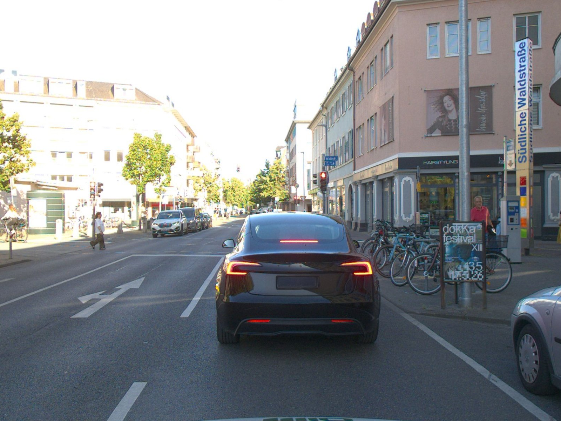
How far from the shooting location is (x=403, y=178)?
1075 inches

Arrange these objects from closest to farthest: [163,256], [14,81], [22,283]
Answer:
[22,283]
[163,256]
[14,81]

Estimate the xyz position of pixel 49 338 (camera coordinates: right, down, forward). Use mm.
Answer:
(-2766, 1453, 6768)

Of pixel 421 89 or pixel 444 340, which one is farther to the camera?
pixel 421 89

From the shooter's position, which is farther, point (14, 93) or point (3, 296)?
point (14, 93)

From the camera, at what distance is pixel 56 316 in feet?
26.8

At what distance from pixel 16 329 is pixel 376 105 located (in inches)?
1091

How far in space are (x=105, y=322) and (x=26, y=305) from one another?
98.1 inches

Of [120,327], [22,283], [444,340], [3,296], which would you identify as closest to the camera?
[444,340]

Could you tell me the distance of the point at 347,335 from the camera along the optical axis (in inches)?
260

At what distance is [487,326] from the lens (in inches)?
291

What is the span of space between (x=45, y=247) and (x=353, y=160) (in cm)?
2189

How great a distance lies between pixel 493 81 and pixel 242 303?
77.6ft

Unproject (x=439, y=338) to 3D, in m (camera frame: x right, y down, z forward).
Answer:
(1.88, 1.43, 6.68)

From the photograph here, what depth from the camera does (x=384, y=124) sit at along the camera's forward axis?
100ft

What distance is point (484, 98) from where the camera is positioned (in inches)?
1030

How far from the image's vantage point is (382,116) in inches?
1219

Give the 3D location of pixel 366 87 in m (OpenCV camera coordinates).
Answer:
(5.39, -7.36, 35.60)

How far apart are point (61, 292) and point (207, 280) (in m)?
2.95

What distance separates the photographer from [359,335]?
6378 mm

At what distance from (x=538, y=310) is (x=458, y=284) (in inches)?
172

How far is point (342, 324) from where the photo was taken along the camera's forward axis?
18.4 feet
